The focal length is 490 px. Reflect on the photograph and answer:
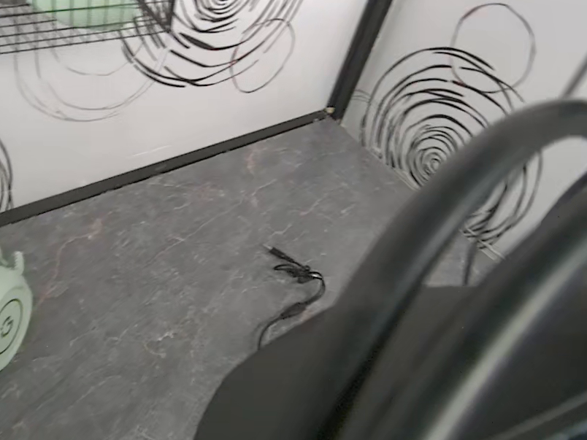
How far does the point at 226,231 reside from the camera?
2.188 feet

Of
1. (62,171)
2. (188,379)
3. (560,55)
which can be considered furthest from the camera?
(560,55)

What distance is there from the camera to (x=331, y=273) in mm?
676

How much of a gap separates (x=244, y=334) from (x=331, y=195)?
0.288 m

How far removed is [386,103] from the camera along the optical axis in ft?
3.029

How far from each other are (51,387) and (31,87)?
322 millimetres

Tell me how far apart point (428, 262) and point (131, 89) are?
63.6 centimetres

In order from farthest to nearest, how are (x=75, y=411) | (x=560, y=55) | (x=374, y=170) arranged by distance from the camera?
(x=374, y=170) → (x=560, y=55) → (x=75, y=411)

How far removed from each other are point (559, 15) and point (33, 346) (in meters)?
0.745

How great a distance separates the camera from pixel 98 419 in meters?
0.455

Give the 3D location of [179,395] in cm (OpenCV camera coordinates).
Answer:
(-12.2, 17.3, 49.9)

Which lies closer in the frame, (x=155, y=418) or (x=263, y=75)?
(x=155, y=418)

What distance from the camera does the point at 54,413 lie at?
444 mm

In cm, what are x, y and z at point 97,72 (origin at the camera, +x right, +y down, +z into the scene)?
(-24.9, -17.4, 58.1)

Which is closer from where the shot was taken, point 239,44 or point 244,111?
point 239,44

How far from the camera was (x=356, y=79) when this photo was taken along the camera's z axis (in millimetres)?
934

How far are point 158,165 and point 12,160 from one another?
0.220 meters

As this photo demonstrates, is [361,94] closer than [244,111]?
No

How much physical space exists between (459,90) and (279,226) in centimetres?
35.6

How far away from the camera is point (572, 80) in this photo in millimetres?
711

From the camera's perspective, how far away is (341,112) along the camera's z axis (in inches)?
38.14

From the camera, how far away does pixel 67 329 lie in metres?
0.501

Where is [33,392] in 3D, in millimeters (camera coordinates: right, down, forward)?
(-260, 162, 449)
